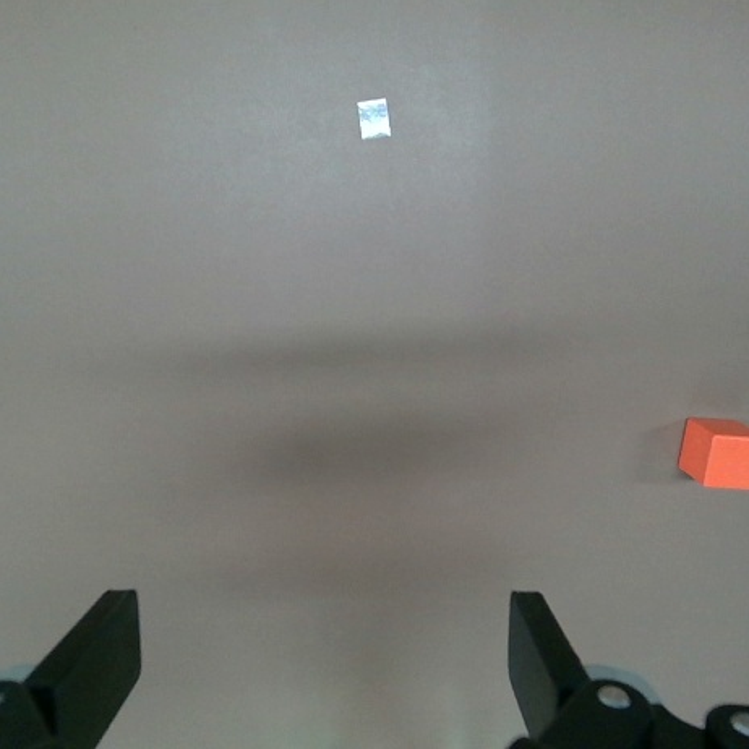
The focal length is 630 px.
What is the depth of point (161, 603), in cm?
61.7
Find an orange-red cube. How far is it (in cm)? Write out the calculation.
Location: (723, 453)
Edges: (718, 486), (729, 421)
Span in the image = sqrt((729 - 718)**2 + (486 - 421)**2) = 66 px
Physical span ~ 6.1 cm
Distance from the camera = focal length * physical span / span in the image = 630 * 6.1 / 66 = 58.2 cm
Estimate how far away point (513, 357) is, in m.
0.566
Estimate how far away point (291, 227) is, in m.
0.539
